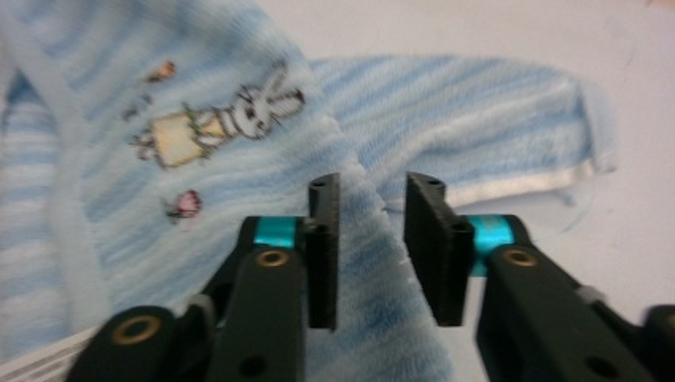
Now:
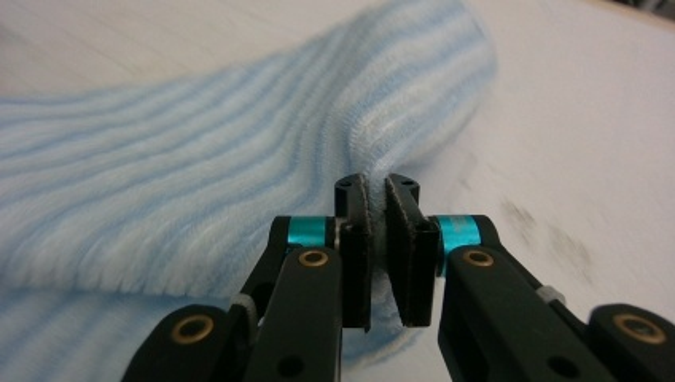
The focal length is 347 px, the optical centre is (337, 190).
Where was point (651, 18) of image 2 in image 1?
out of view
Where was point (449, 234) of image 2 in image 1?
on the gripper
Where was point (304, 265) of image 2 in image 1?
on the gripper
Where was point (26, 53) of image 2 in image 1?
out of view
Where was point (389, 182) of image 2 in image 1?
on the gripper
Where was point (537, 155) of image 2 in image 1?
out of view
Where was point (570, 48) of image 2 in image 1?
[663, 119]
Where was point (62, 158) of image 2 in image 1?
out of view
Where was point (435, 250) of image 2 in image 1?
on the gripper
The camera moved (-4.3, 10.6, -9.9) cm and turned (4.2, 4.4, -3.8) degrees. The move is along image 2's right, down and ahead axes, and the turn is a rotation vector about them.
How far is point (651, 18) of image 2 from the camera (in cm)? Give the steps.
In image 1: out of view, so can't triangulate
Estimated depth ≈ 32.6 cm
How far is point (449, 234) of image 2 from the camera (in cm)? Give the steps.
In image 1: it moves with the camera, so can't triangulate
Estimated depth ≈ 7.9 cm
